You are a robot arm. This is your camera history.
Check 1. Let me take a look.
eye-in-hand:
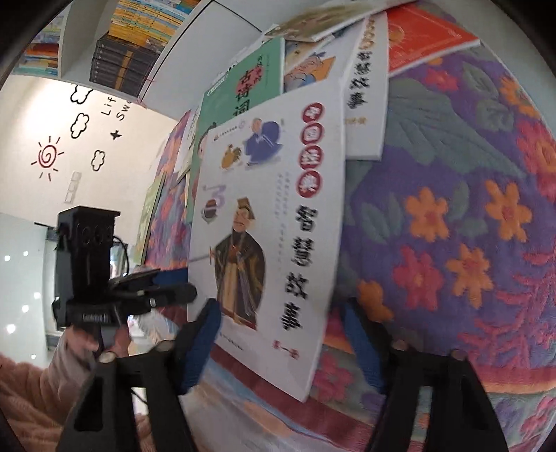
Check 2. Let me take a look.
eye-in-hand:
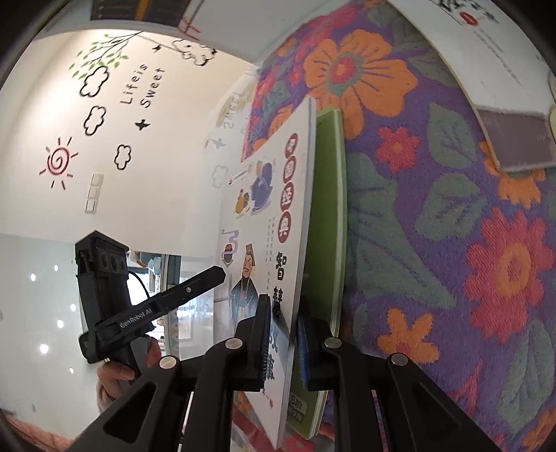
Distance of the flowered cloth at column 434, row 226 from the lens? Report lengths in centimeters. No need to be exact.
The estimated depth of the flowered cloth at column 434, row 226 from the camera is 8 centimeters.
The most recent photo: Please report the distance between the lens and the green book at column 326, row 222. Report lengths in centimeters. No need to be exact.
From the lens, the green book at column 326, row 222 is about 12 centimeters away.
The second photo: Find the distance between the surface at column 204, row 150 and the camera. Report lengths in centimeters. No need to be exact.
Measured from the camera, the surface at column 204, row 150 is 52 centimeters away.
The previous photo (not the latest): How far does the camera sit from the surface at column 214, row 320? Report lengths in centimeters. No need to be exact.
The distance from the camera to the surface at column 214, row 320 is 10 centimeters.
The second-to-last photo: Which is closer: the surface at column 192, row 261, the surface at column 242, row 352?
Of the surface at column 192, row 261 and the surface at column 242, row 352, nearest the camera position is the surface at column 242, row 352.
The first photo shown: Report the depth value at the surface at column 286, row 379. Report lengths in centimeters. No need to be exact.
The depth at the surface at column 286, row 379 is 12 centimeters.
